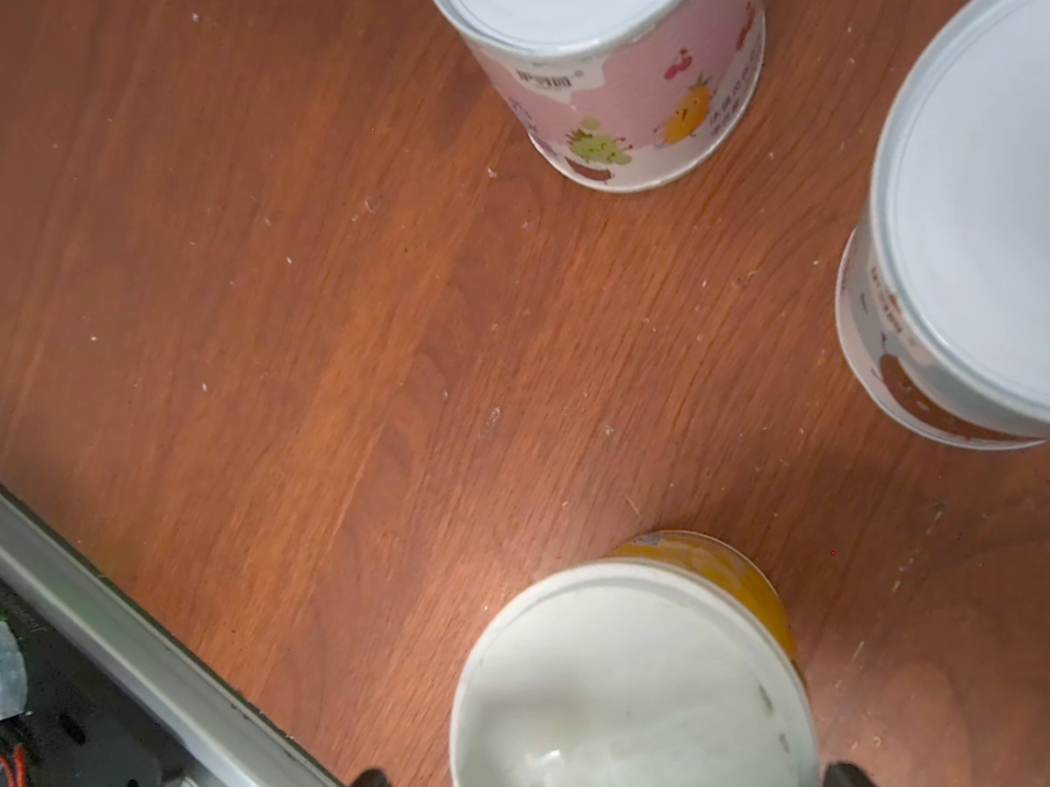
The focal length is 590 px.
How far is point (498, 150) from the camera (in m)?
0.191
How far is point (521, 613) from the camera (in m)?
0.109
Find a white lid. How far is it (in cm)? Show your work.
Location: (636, 781)
Endpoints: (452, 765), (816, 765)
Size in pixels = 816 - 452 = 364 px
Physical size ≈ 6.4 cm
Distance = focal length · physical size / size in pixels = 590 · 6.4 / 364 = 10.4 cm
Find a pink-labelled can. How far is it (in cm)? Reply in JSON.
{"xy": [618, 57], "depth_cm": 12.2}
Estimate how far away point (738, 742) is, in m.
0.096
